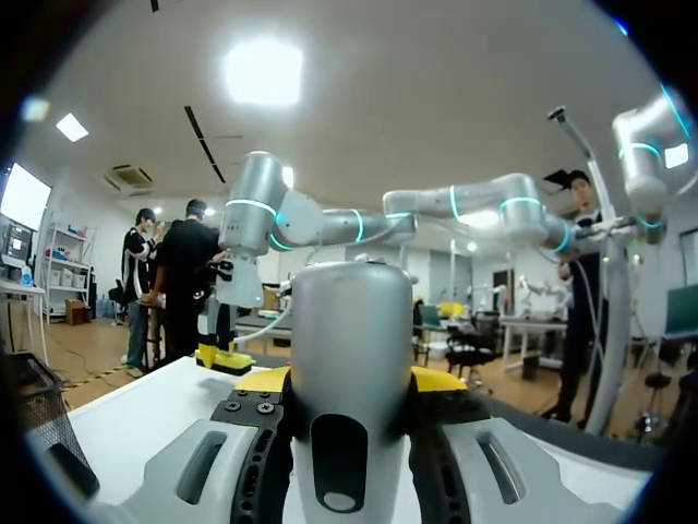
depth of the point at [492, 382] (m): 2.27
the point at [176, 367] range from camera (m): 0.35
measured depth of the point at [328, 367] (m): 0.07
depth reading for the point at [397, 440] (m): 0.07
